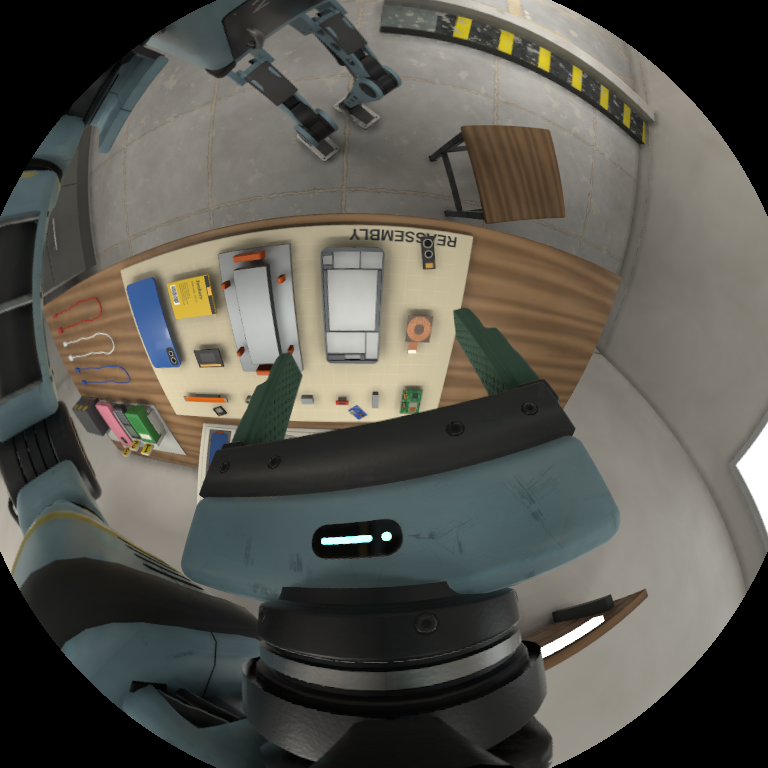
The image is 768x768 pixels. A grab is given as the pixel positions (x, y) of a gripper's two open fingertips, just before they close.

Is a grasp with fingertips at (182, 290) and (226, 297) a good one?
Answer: No

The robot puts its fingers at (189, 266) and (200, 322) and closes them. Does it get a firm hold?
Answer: Yes

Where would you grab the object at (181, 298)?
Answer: [[189, 269], [200, 320]]

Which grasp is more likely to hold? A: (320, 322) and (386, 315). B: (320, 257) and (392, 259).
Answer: A

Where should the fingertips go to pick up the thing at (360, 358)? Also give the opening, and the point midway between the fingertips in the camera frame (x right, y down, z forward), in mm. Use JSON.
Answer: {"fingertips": [[319, 306], [386, 306]], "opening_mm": 90, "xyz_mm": [-41, -103, 320]}

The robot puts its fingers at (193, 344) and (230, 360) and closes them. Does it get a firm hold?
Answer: Yes

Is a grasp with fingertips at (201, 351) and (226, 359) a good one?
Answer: No

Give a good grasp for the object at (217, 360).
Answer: [[206, 341], [215, 368]]

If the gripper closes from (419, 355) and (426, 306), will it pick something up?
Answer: Yes

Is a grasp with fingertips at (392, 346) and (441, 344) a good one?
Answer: Yes

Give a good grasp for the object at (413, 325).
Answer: [[397, 330], [435, 332]]

